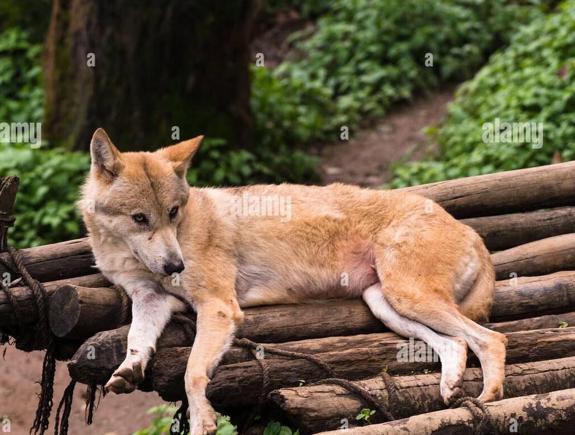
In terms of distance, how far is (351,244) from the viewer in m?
11.2

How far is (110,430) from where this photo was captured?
53.1 feet

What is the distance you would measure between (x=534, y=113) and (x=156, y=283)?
35.7 feet

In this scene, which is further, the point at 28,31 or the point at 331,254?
the point at 28,31

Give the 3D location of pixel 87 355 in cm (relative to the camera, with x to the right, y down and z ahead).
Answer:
(-120, 83, 914)

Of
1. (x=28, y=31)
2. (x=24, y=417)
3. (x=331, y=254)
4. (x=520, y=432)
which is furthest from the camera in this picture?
(x=28, y=31)

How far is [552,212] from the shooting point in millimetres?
12831

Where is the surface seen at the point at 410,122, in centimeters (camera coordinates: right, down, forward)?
(210, -162, 2617)

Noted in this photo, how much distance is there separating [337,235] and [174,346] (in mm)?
1892

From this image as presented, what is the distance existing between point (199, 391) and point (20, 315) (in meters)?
1.48

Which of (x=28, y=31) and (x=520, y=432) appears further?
(x=28, y=31)

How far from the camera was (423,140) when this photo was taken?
24258 mm

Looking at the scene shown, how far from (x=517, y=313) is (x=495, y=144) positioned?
28.7ft

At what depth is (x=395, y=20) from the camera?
28501mm

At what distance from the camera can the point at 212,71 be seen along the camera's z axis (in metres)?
20.5

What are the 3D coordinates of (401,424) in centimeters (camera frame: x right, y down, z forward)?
(64, 117, 860)

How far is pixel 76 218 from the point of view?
1916cm

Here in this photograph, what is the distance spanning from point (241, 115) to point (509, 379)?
486 inches

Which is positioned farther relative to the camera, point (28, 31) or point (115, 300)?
point (28, 31)

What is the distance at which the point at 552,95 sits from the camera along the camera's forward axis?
804 inches

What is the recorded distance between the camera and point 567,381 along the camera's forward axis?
31.5 feet

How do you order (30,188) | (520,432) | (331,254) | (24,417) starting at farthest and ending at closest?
(30,188), (24,417), (331,254), (520,432)

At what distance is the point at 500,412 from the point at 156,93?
11.8m
